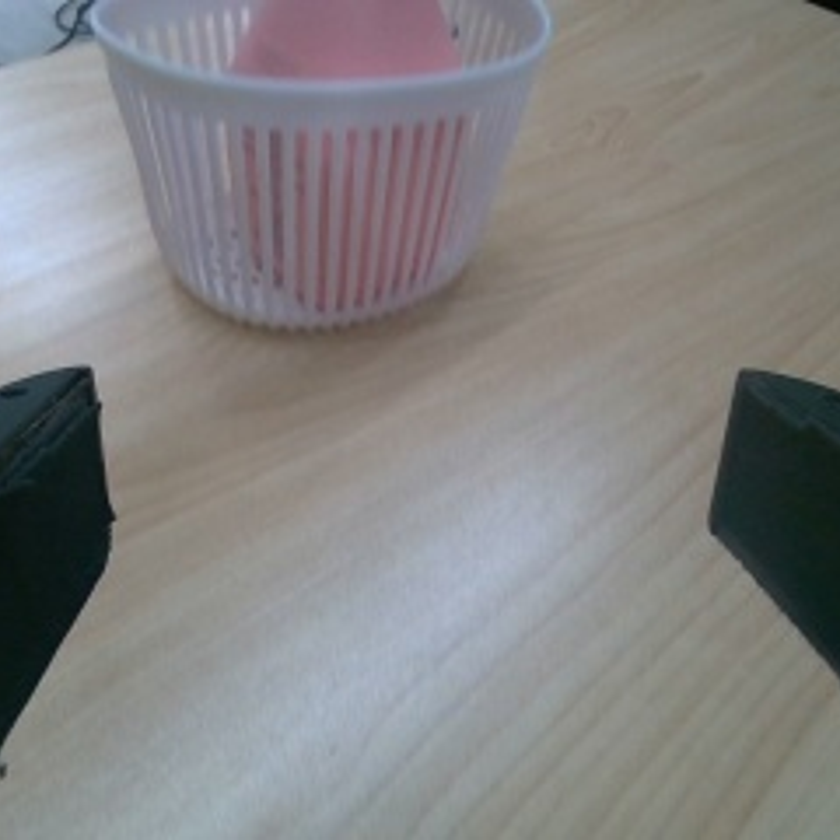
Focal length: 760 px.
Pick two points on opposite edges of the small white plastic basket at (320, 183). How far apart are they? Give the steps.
Actual size ≈ 11.7 cm
Edges: (138, 164), (502, 164)
Size in the image = 502 − 138 = 364 px
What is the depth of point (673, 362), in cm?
27.7
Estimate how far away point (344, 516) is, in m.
0.228
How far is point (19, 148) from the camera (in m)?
0.342
